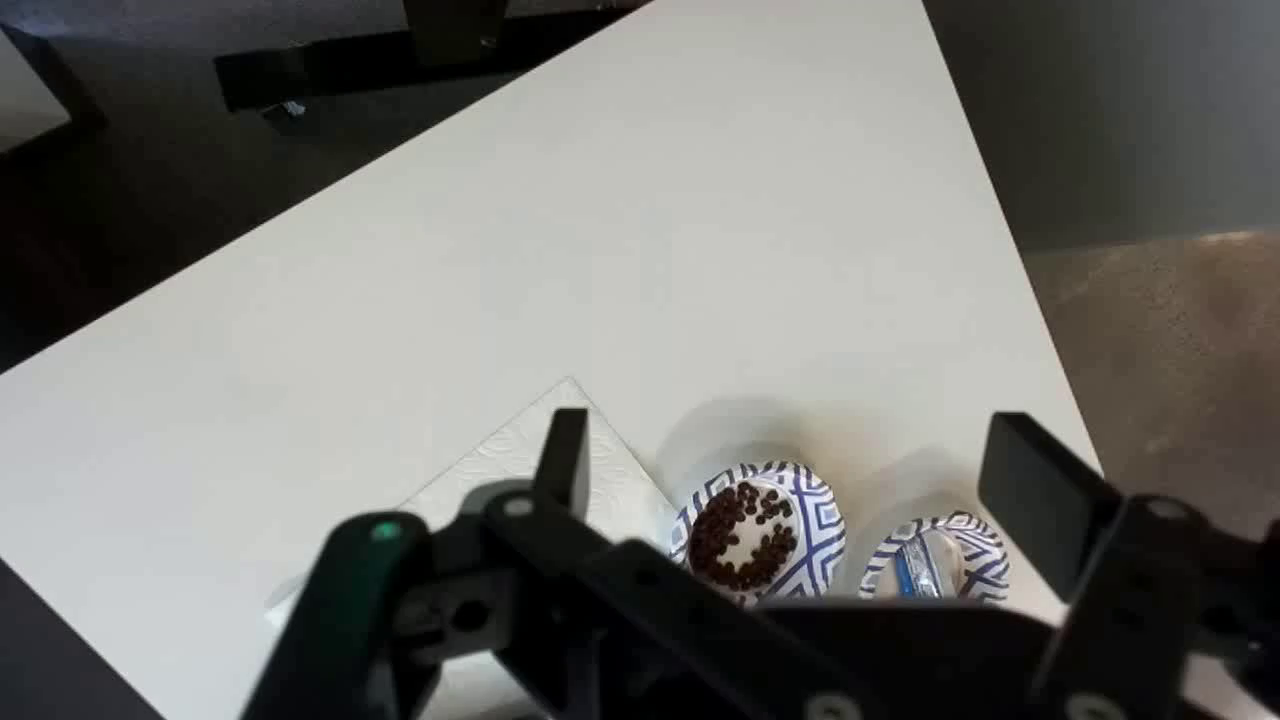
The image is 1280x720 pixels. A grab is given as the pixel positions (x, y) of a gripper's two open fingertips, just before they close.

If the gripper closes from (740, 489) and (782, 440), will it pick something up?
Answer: Yes

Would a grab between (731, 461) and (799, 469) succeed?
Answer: No

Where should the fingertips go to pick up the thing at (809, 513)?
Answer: [[743, 495], [788, 435]]

